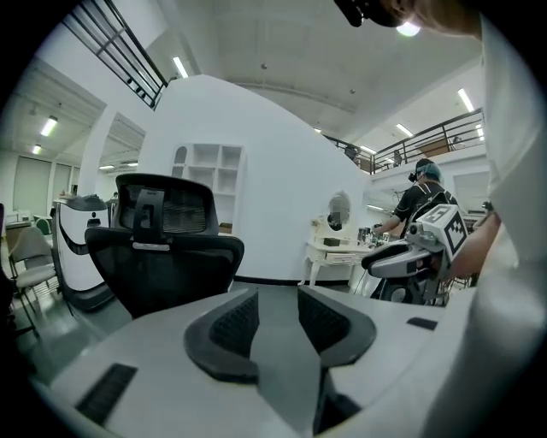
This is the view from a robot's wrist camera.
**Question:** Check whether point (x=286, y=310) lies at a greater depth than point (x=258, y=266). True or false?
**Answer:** false

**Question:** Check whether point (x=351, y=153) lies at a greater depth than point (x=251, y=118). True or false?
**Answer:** true

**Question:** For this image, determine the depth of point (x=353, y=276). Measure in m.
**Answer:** 1.93

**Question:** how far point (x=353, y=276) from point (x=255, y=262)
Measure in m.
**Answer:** 1.70

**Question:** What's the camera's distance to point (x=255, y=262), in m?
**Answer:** 1.83

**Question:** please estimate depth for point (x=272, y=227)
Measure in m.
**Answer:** 1.82

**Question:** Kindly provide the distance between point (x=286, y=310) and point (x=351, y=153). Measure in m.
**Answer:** 4.79

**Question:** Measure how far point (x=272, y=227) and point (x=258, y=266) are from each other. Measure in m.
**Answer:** 0.63

